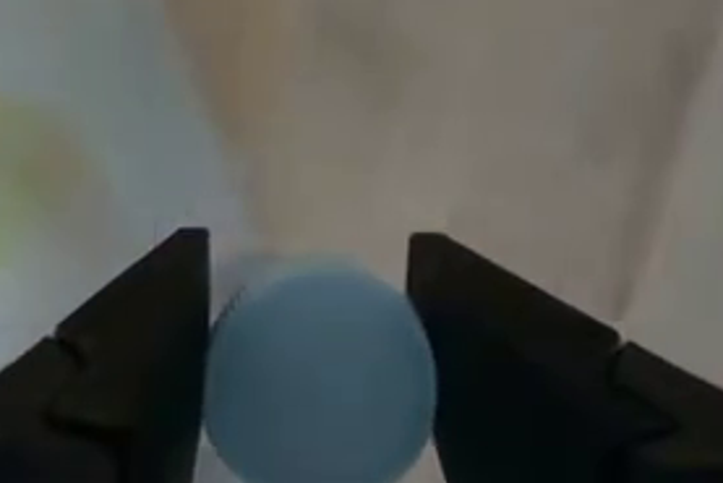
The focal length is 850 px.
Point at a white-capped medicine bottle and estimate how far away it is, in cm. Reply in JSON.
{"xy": [319, 385], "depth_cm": 9.1}
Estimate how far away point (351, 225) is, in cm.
22.6
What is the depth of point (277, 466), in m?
0.091
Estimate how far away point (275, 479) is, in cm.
9.1
